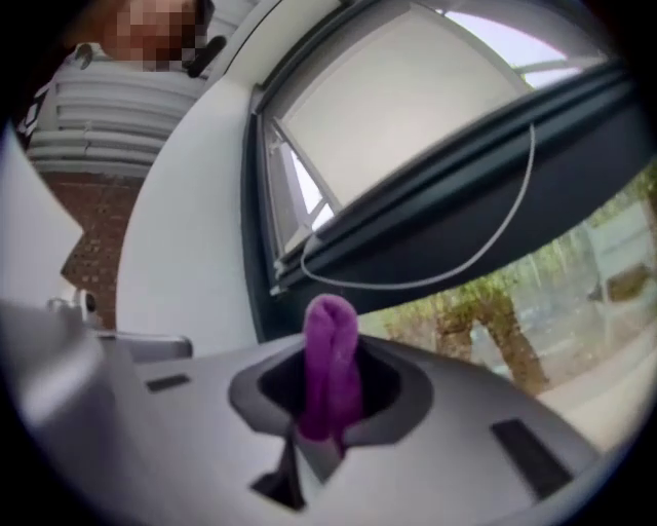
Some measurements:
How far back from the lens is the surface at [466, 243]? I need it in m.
around 0.103 metres
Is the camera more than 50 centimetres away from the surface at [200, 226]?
no
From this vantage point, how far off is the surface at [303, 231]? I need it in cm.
around 41.5 centimetres
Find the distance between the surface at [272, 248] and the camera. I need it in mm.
around 291 millimetres
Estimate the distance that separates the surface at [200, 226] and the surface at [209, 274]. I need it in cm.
around 11.1 centimetres
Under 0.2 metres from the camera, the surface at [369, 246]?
yes
